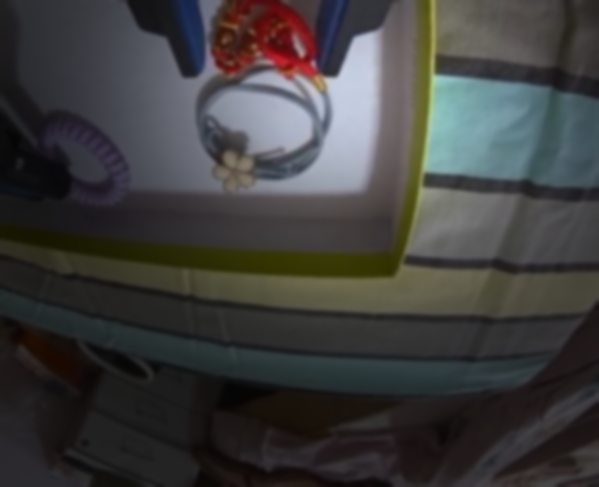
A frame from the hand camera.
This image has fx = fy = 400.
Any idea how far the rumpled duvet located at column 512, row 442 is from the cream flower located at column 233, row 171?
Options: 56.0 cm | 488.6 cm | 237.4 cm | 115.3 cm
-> 56.0 cm
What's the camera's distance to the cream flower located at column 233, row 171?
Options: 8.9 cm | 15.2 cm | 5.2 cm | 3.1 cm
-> 15.2 cm
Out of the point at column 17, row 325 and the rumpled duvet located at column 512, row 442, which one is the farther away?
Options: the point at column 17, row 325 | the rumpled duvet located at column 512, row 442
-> the point at column 17, row 325
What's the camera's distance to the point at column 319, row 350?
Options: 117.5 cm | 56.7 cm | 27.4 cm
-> 27.4 cm
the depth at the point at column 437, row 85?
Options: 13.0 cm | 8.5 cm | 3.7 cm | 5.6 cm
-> 13.0 cm
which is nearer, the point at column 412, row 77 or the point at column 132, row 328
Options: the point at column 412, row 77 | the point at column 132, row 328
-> the point at column 412, row 77
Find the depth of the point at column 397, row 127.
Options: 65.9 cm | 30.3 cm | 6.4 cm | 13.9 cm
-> 13.9 cm
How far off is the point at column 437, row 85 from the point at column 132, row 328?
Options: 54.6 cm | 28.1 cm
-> 28.1 cm
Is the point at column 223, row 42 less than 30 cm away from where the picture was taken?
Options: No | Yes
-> Yes
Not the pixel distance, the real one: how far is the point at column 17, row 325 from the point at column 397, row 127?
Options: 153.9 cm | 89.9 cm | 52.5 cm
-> 153.9 cm
